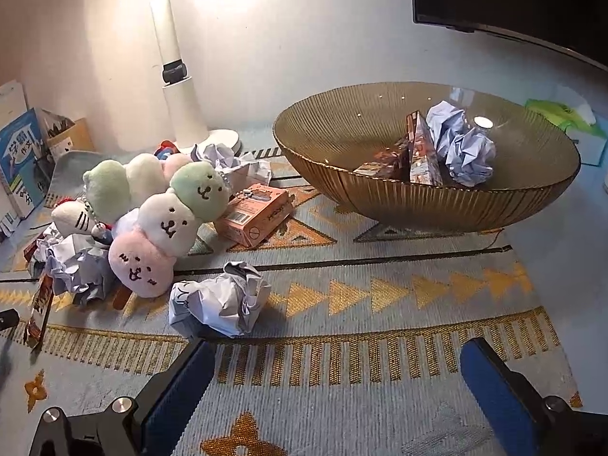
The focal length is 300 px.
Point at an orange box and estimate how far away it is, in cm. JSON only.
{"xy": [259, 208], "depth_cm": 23.0}
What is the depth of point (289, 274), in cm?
20.5
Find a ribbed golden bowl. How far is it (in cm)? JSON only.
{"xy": [328, 132], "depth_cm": 30.5}
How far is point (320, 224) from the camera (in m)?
0.24
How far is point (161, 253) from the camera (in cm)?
18.7
